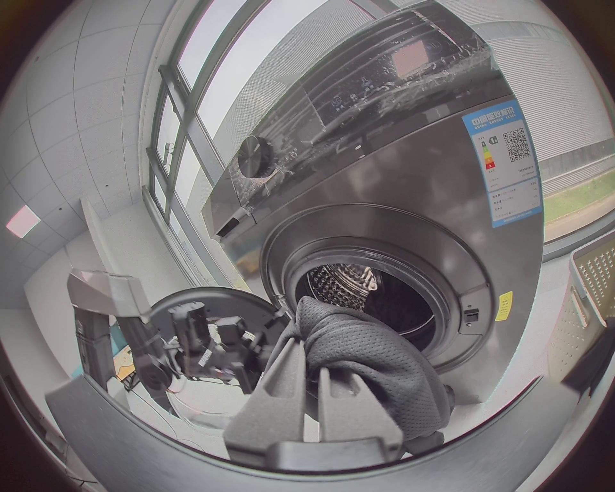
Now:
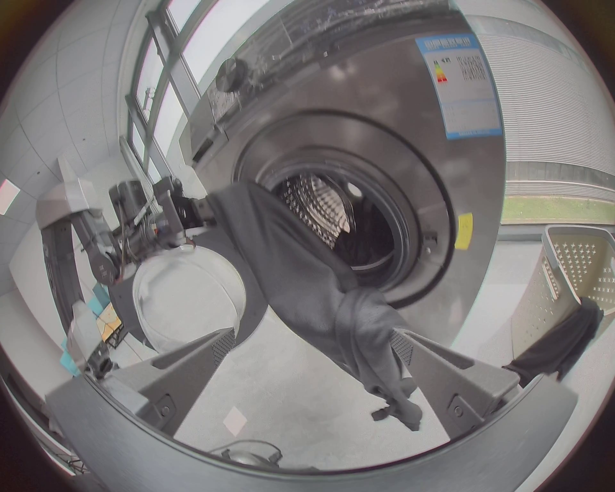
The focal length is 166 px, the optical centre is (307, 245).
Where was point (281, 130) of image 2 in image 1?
[312, 219]
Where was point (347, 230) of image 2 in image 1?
[374, 288]
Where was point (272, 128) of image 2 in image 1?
[303, 217]
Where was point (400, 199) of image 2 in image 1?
[441, 284]
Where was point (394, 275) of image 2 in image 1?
[434, 348]
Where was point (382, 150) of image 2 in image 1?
[424, 241]
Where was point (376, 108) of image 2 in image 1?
[418, 200]
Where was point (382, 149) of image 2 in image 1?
[424, 240]
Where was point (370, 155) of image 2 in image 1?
[411, 246]
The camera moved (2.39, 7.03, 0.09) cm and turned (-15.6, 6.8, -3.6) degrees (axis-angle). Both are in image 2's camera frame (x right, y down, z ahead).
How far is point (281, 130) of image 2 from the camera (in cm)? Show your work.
In image 1: (312, 219)
Lens distortion: too large to triangulate
Depth ≈ 21.1 cm
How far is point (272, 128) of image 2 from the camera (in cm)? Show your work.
In image 1: (303, 217)
Lens distortion: too large to triangulate
Depth ≈ 21.3 cm
